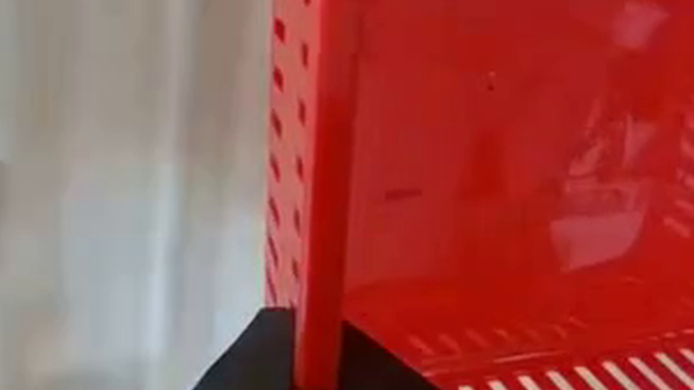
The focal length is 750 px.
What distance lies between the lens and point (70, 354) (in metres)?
0.20

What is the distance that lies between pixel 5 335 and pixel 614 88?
6.75 inches

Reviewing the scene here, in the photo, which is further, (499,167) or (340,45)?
(499,167)

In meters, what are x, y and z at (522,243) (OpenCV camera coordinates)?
(0.044, 0.013, 0.201)

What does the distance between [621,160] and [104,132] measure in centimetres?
13.3

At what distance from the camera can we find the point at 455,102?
0.607ft

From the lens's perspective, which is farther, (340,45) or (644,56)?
(644,56)

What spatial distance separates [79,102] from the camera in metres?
0.18

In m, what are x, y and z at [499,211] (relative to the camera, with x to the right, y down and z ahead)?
(0.038, 0.004, 0.196)

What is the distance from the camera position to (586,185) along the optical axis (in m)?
0.20

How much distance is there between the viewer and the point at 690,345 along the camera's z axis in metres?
0.22

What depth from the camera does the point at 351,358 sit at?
0.09 metres

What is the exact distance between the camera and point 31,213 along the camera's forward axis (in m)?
0.18

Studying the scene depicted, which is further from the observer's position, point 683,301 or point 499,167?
point 683,301

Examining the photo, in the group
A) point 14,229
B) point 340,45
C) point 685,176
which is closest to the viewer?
point 340,45

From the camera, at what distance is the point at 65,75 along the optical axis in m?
0.18

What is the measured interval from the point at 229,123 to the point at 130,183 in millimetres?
30

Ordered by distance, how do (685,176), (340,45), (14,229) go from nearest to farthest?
(340,45) < (14,229) < (685,176)

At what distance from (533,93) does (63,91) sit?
11.6 centimetres

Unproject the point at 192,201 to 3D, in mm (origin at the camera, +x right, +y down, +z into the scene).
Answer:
(-41, 2, 194)

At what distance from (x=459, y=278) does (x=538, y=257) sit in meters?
0.02

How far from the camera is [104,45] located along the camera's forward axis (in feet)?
0.58
